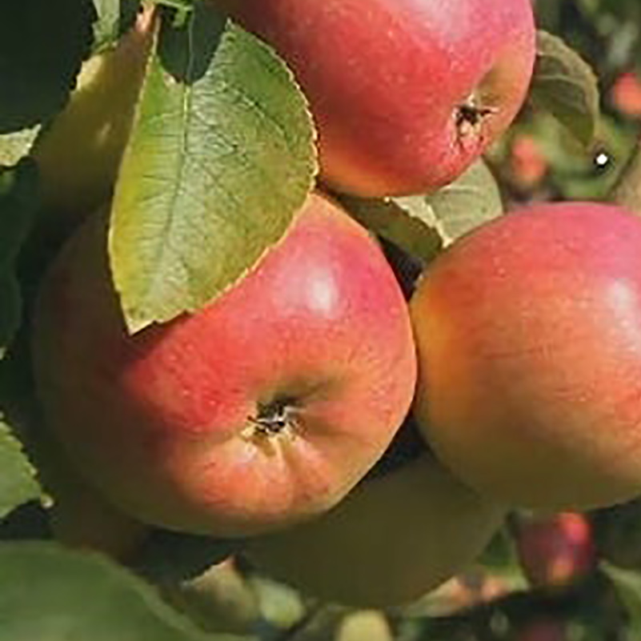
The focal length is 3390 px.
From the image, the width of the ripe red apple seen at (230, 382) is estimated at 7.3 cm.
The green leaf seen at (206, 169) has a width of 3.4 cm.
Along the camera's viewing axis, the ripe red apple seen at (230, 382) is 66.2 cm out.
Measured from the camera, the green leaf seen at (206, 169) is 63.7 cm away.
